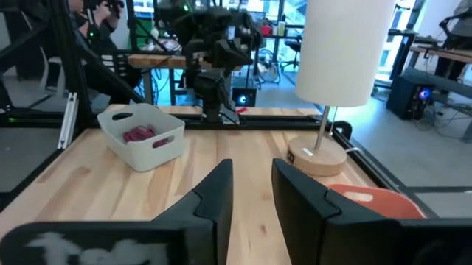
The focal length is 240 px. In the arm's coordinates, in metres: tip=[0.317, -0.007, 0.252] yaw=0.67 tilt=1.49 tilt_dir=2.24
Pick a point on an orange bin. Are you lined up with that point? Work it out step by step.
Orange bin: at (387, 202)
Spot straight below the gripper: below the image
Error right in the image ≈ 0.243 m
Error up in the image ≈ 0.213 m
Image right, in the arm's axes = (cos(yaw), sin(yaw)) = (cos(0.67), sin(0.67)) = (0.784, 0.621)
Image up, in the arm's axes = (-sin(yaw), cos(yaw)) = (-0.621, 0.784)
Move = error right · image right + error up · image up = 0.243 · (0.784, 0.621) + 0.213 · (-0.621, 0.784) = (0.058, 0.318) m
Target = tip + move = (0.317, -0.007) + (0.058, 0.318) = (0.375, 0.311) m
Distance to move = √(0.058² + 0.318²) = 0.323 m
Lined up (within 0.02 m)? 0.323 ≥ 0.02, so no
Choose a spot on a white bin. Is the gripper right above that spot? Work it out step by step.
White bin: at (143, 157)
Spot straight below the gripper: below the image
Error right in the image ≈ -0.200 m
Error up in the image ≈ 0.340 m
Image right, in the arm's axes = (cos(yaw), sin(yaw)) = (cos(0.67), sin(0.67)) = (0.784, 0.621)
Image up, in the arm's axes = (-sin(yaw), cos(yaw)) = (-0.621, 0.784)
Move = error right · image right + error up · image up = -0.200 · (0.784, 0.621) + 0.340 · (-0.621, 0.784) = (-0.368, 0.142) m
Target = tip + move = (0.317, -0.007) + (-0.368, 0.142) = (-0.051, 0.135) m
Distance to move = √((-0.368)² + 0.142²) = 0.394 m
Lined up (within 0.02 m)? 0.394 ≥ 0.02, so no
